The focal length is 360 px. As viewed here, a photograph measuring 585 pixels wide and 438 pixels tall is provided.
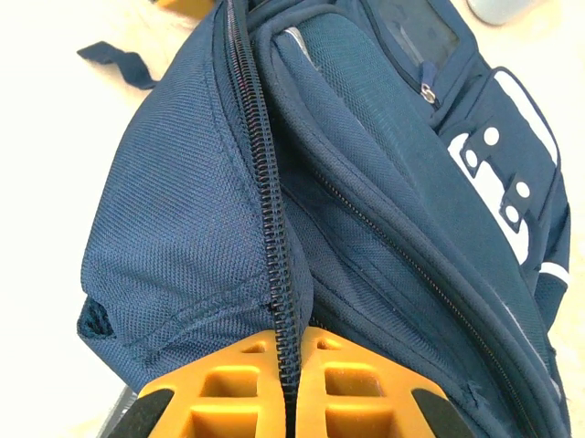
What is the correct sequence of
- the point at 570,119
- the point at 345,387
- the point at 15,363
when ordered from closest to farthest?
1. the point at 345,387
2. the point at 15,363
3. the point at 570,119

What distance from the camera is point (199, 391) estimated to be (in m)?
0.063

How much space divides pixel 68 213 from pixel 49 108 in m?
0.089

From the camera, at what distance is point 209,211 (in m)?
0.092

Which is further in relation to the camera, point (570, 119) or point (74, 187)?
point (570, 119)

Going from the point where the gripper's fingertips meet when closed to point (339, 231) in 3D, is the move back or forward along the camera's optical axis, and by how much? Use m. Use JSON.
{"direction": "forward", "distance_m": 0.032}

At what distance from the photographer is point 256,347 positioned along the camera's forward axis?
0.081 metres

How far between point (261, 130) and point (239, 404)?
0.189ft

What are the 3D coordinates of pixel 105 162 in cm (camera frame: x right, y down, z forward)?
(-16.0, -4.7, 30.1)

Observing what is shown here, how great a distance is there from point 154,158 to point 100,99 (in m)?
0.255

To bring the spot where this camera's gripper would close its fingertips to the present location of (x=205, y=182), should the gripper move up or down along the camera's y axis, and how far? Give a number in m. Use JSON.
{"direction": "up", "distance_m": 0.045}

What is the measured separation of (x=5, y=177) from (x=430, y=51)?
15.32 inches

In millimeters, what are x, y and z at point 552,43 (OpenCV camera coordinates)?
(330, -224, 452)

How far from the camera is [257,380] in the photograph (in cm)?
6.7

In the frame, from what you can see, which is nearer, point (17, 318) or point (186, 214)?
point (186, 214)

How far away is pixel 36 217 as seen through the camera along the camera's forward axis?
0.931 feet

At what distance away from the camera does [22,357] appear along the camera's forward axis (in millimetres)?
273

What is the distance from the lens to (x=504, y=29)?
43.2 cm

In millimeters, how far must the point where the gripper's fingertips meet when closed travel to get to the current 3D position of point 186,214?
47

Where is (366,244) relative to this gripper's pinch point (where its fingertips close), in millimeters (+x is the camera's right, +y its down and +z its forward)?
(24, -27, 31)

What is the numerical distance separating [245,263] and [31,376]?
0.288 metres

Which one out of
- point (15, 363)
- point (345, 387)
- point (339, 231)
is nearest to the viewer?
point (345, 387)

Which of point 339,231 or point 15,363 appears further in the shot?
point 15,363

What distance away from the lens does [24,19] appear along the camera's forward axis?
0.961 feet

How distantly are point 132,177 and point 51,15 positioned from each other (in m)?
0.299

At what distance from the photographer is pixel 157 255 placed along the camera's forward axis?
9.4 cm

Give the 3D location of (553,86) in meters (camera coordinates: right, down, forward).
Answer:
(0.327, -0.167, 0.446)
